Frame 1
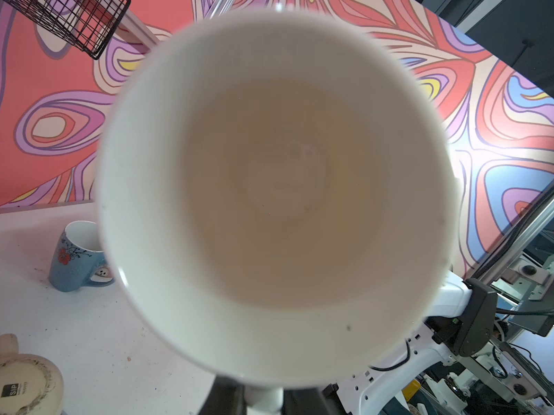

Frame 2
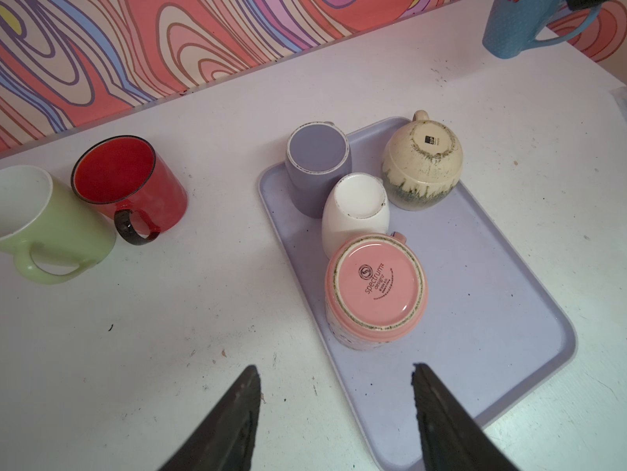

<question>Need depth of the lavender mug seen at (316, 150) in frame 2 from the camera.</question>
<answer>306 millimetres</answer>
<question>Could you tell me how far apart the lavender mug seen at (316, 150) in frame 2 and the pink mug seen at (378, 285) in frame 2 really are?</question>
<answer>168 millimetres</answer>
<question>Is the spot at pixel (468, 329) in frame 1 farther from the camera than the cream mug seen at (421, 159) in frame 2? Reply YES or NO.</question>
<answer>YES</answer>
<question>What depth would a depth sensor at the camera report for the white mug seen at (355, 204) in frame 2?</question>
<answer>256 millimetres</answer>
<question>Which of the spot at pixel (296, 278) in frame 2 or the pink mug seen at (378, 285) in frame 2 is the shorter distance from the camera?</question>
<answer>the pink mug seen at (378, 285) in frame 2</answer>
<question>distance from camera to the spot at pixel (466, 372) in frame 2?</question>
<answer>281 millimetres</answer>
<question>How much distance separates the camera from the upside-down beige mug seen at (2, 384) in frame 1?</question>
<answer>206 millimetres</answer>
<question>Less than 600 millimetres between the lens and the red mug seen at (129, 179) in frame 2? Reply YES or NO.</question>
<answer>YES</answer>
